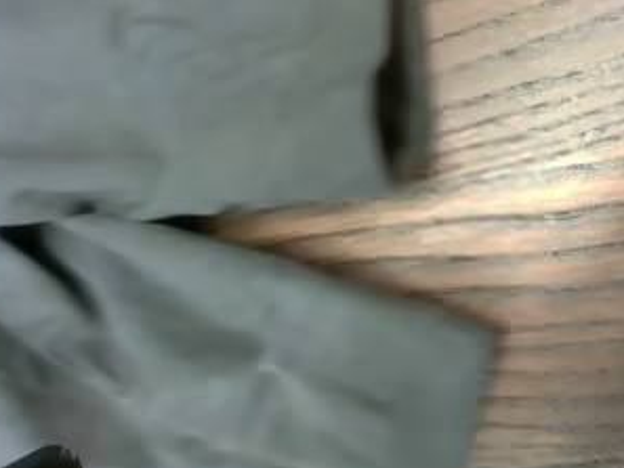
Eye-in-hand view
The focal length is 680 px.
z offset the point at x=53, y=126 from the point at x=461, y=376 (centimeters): 5
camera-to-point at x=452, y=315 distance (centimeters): 17
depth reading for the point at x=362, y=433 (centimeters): 18
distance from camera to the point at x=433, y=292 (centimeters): 17
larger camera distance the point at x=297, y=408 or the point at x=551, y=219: point at x=297, y=408
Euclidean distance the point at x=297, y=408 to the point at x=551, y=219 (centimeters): 9
